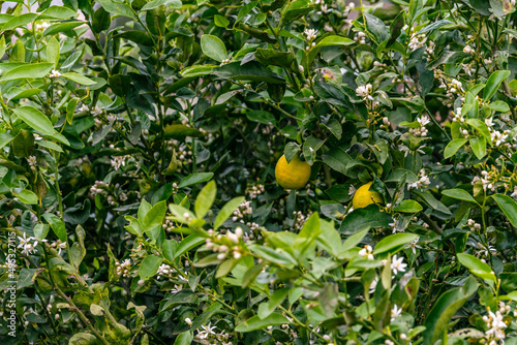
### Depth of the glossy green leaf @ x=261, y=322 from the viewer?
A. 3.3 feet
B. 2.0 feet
A

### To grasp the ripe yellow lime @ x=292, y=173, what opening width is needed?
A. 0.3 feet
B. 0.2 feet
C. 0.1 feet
B

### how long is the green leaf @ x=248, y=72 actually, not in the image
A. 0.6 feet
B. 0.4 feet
B

